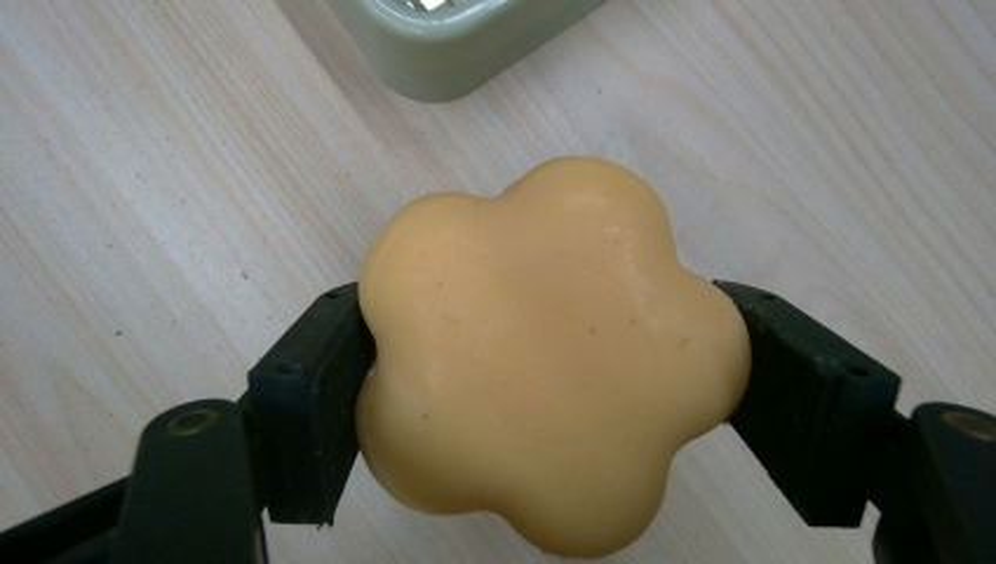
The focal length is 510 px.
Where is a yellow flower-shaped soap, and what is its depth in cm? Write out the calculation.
Pixel: (562, 365)
Edge pixels: (380, 353), (749, 360)
Size in the image = sqrt((749 - 380)^2 + (360 - 353)^2) = 369 px
Real size ≈ 5.6 cm
Distance from the camera = focal length * real size / size in the image = 510 * 5.6 / 369 = 7.7 cm
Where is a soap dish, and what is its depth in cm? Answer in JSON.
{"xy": [438, 43], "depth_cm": 12.6}
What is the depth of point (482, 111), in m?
0.157
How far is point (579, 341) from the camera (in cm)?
7.2
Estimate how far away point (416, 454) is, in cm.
7.3
